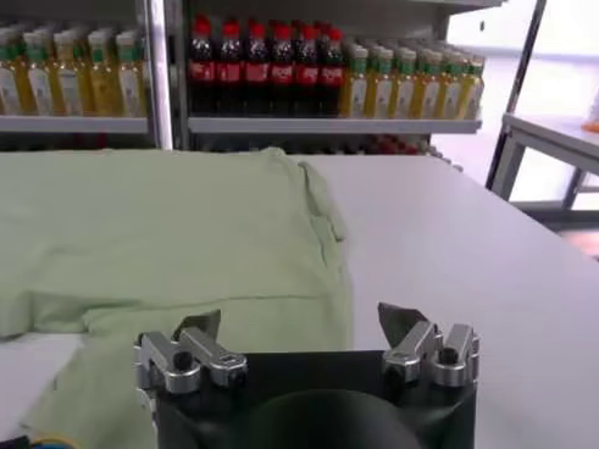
Of the two, the spot at pixel (44, 128) and the shirt at (116, 239), which is closest to the camera?
the shirt at (116, 239)
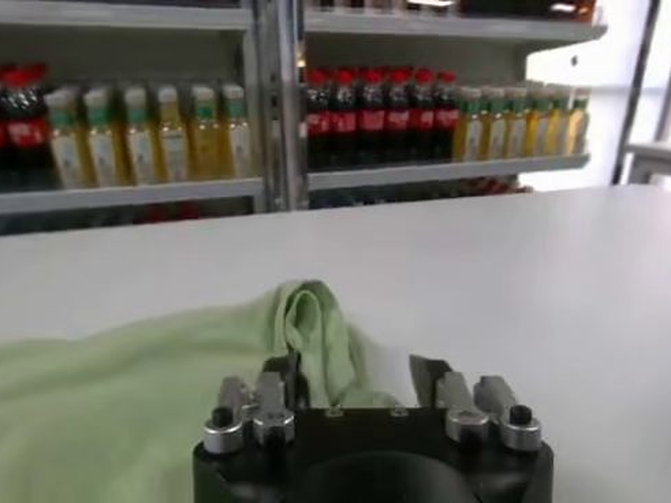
Of the two, the spot at pixel (433, 122) and the shirt at (96, 395), which is closest to the camera?
the shirt at (96, 395)
